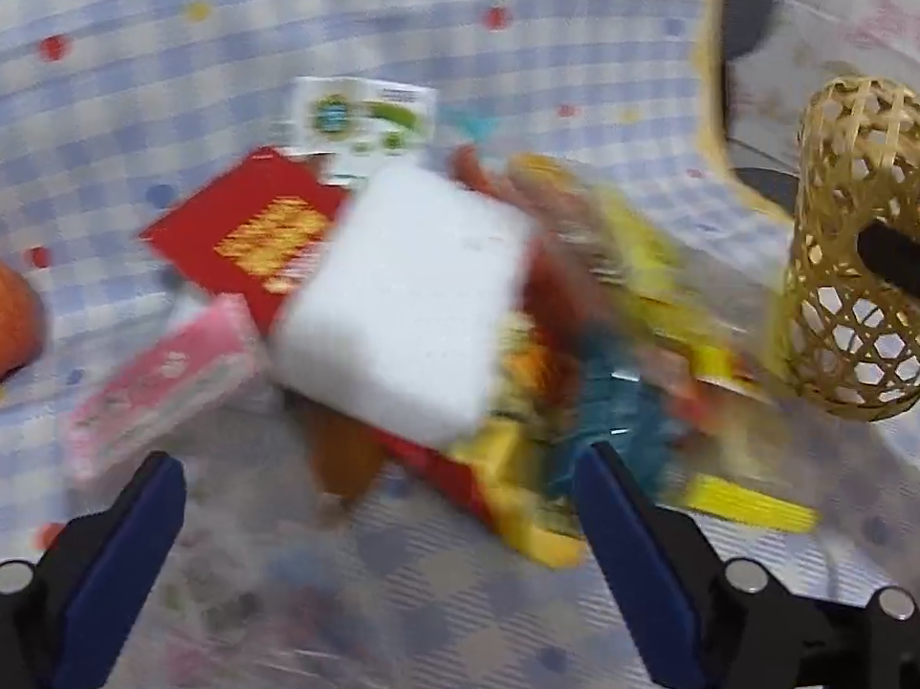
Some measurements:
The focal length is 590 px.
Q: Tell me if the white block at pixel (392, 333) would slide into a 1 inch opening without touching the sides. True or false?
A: False
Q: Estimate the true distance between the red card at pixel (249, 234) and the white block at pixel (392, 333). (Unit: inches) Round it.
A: Going straight from the red card at pixel (249, 234) to the white block at pixel (392, 333) covers 3 inches.
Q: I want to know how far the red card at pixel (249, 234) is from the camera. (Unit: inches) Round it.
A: The red card at pixel (249, 234) is at a depth of 9 inches.
